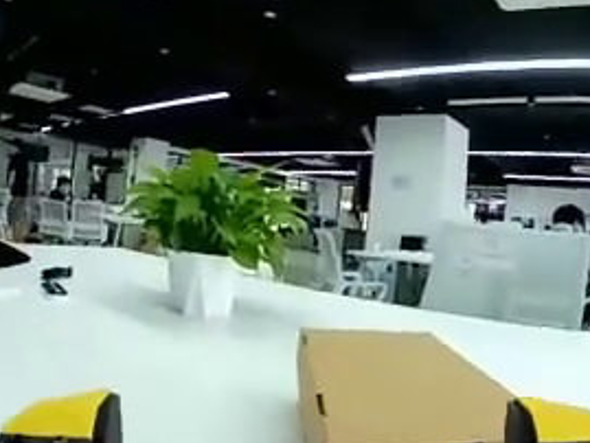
1. How much distance separates the camera from the spot at (101,314)? Use feet. Tell me briefly.
Roughly 2.6 feet.
2. How much distance separates the camera from the spot at (389,33)? Use feet. Tell me briefly.
Roughly 11.7 feet.
3. How much distance separates the camera from the spot at (321,378)? Use feet. Tell me briefly.
Roughly 1.1 feet.
4. How much distance separates the camera from the spot at (319,14)? Use feet. Tell me briefly.
Roughly 11.2 feet.
